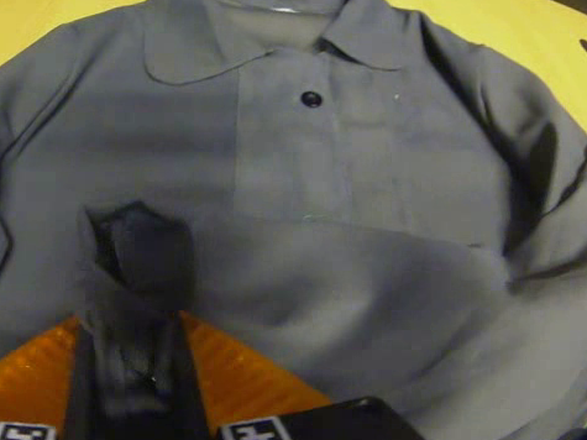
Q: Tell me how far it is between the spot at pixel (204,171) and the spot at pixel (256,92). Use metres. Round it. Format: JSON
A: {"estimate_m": 0.08}
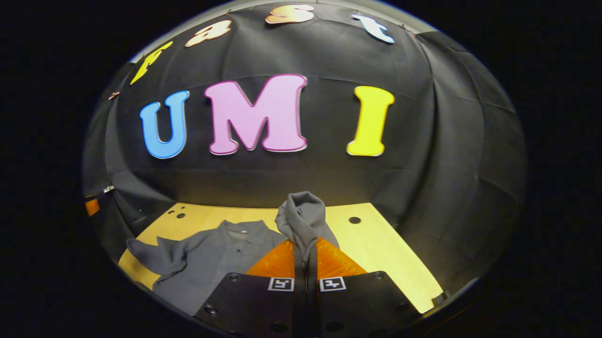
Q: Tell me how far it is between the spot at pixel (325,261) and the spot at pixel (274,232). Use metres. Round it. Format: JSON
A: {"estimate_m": 0.44}
